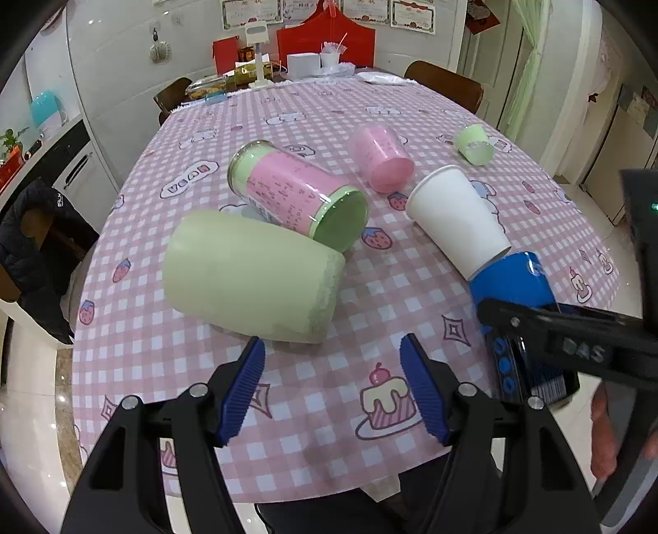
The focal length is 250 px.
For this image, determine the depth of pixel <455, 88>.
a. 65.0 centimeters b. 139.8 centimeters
a. 65.0 centimeters
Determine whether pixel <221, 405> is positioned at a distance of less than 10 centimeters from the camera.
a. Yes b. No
a. Yes
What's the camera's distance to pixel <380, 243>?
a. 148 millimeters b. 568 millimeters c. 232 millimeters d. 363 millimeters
c. 232 millimeters
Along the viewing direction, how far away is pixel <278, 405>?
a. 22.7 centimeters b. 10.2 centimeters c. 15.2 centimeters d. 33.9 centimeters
c. 15.2 centimeters
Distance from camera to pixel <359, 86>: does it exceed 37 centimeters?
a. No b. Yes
b. Yes
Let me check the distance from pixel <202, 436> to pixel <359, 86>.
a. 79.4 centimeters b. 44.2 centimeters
a. 79.4 centimeters
